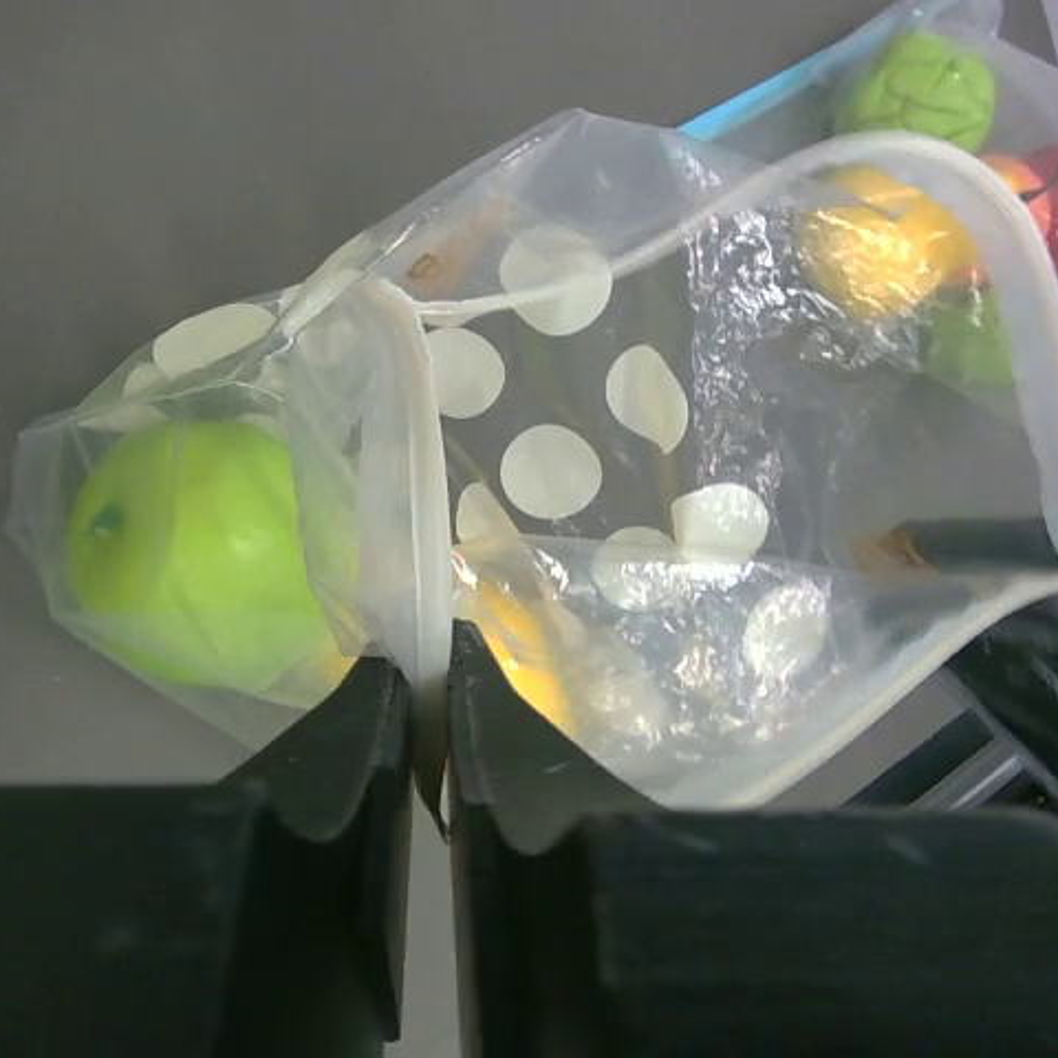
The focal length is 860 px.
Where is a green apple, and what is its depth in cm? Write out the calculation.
Position in the image: (188, 583)
Opposite edges: (159, 425), (217, 685)
Size in pixels = sqrt((217 - 159)^2 + (685 - 425)^2) = 266 px
True size: about 7.4 cm
Depth = focal length * true size / size in pixels = 860 * 7.4 / 266 = 23.9 cm
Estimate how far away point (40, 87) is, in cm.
28.7
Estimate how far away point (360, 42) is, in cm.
33.8
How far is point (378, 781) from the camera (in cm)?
8.1
